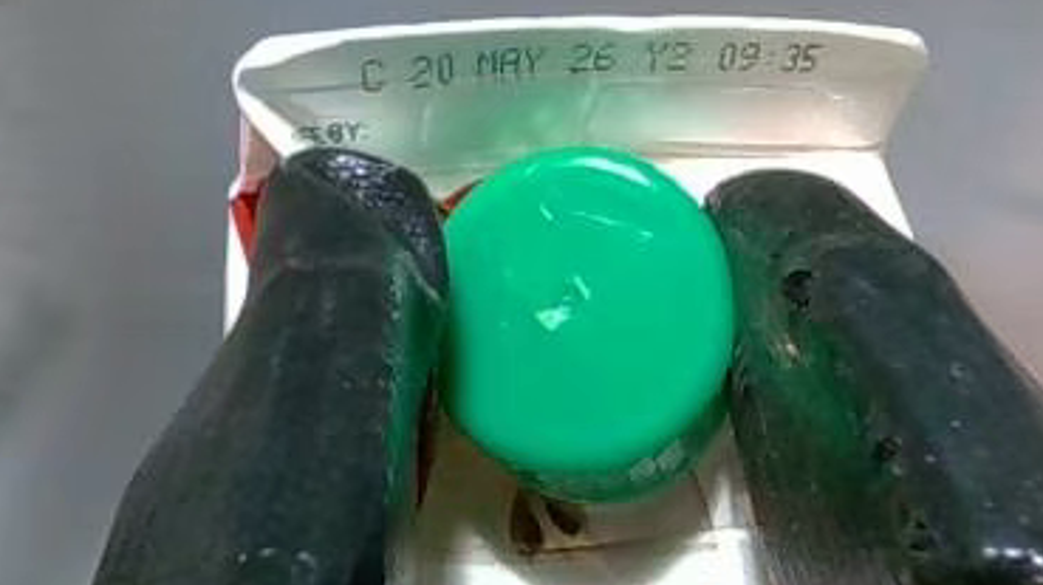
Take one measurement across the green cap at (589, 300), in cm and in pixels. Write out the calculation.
Actual size ≈ 2.8 cm
Edges: (586, 499), (593, 151)
Size in the image = √((593 − 586)² + (499 − 151)²) = 348 px
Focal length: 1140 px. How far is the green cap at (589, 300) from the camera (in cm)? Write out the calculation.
Distance from the camera = focal length × actual size ÷ size in the image = 1140 × 2.8 ÷ 348 = 9.2 cm
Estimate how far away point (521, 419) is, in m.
0.088
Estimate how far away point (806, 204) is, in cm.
9.1
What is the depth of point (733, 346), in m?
0.091
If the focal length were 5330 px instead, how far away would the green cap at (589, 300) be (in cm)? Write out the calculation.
Distance from the camera = focal length × actual size ÷ size in the image = 5330 × 2.8 ÷ 348 = 42.9 cm
